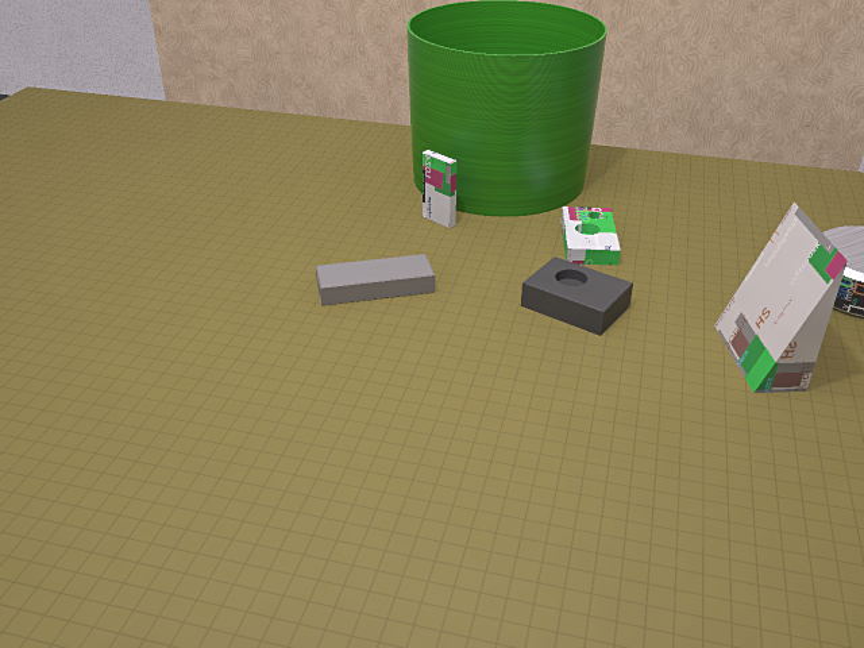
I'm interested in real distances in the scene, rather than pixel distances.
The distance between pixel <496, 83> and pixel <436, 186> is 9.6 cm.
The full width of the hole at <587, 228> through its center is 2.0 cm.
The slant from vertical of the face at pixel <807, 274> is 20°.
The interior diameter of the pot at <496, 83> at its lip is 16.4 cm.
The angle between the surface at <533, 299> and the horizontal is 90°.
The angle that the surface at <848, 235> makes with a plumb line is 90°.
